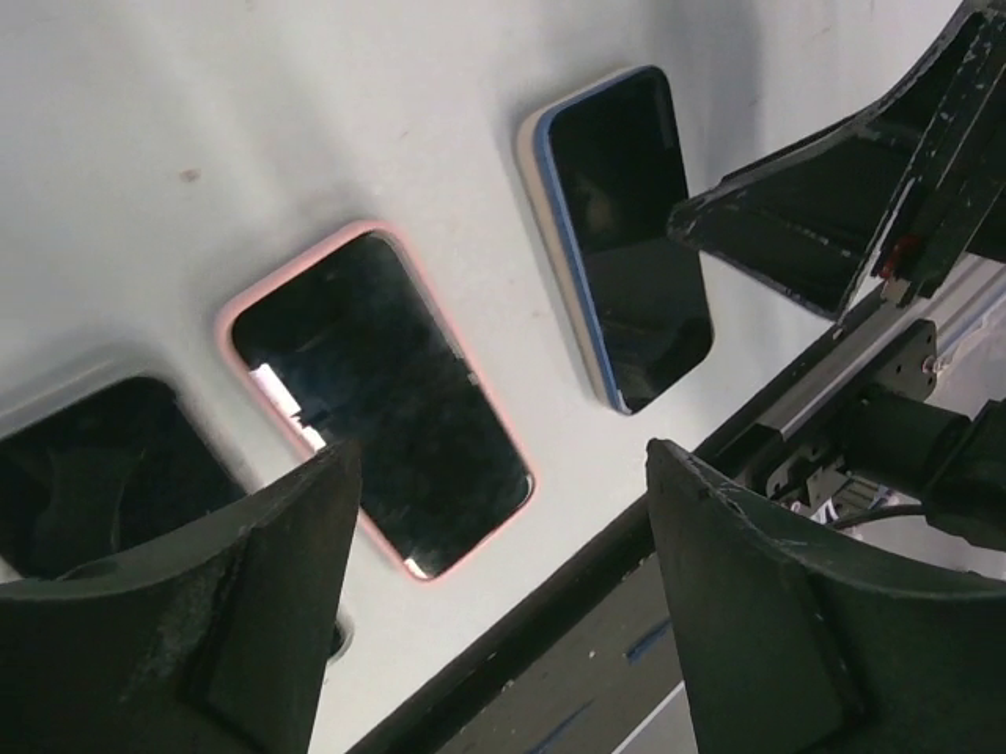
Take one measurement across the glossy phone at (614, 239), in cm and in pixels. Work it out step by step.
Real span ≈ 14.6 cm
Opposite edges: (587, 88), (645, 405)
Span in pixels = √((645 - 587)² + (405 - 88)²) = 322 px
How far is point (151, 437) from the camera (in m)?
0.199
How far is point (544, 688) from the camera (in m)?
0.349
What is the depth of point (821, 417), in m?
0.412
